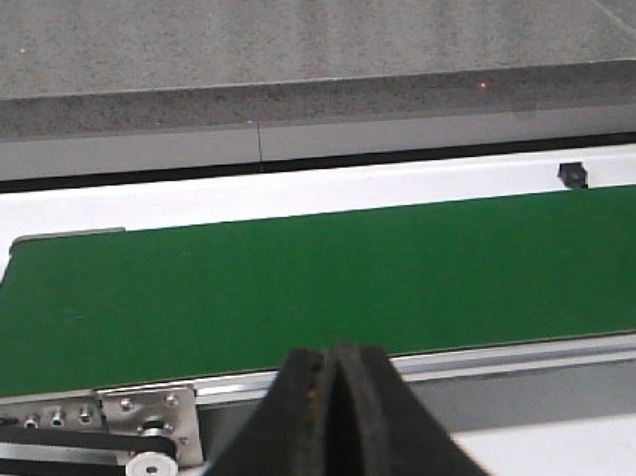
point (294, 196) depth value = 674mm
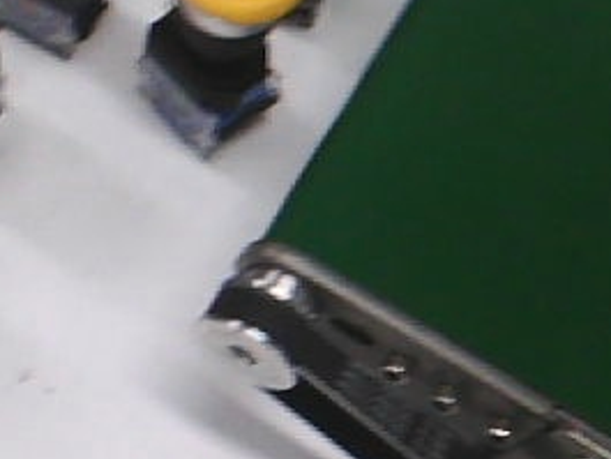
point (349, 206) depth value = 281mm
